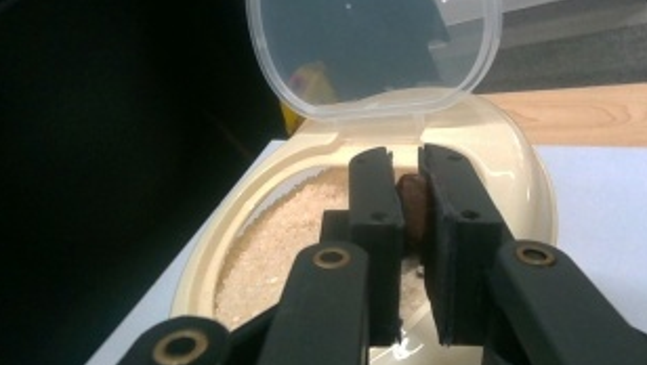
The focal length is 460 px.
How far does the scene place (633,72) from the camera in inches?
52.34

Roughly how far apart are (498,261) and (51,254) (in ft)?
4.395

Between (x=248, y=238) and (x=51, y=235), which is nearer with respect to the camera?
(x=248, y=238)

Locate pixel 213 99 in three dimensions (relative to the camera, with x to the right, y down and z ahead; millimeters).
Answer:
(-335, -257, 1429)

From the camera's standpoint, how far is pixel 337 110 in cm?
27.3

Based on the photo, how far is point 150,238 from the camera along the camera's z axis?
134.9 centimetres

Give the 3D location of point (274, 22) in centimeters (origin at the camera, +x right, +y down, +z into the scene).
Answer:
(-3.0, -9.8, 27.8)

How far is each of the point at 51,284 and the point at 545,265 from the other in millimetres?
1363

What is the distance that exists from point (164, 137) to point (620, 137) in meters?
1.208

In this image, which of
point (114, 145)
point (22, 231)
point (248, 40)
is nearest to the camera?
point (22, 231)

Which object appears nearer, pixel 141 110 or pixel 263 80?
pixel 141 110

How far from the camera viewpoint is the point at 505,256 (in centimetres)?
7.0

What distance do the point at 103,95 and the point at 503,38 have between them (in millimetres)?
1522

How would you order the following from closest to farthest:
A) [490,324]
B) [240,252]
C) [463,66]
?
[490,324] < [463,66] < [240,252]

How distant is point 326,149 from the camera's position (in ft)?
0.903

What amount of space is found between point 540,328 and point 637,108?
1.360 feet

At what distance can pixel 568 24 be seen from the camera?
5.497 ft

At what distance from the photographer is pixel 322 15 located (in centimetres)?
25.1

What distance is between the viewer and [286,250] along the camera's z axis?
253 mm

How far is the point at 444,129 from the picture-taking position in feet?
0.707

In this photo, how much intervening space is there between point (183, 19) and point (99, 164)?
1.543ft

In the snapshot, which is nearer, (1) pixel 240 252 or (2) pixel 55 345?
(1) pixel 240 252

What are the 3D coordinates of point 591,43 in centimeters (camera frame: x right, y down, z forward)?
(96.0, -50.0, 152.8)
